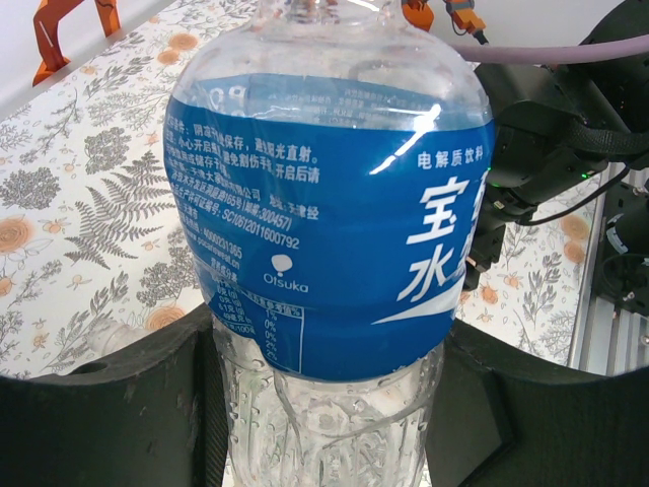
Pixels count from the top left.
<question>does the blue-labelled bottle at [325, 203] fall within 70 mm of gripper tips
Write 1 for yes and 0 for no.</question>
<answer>0</answer>
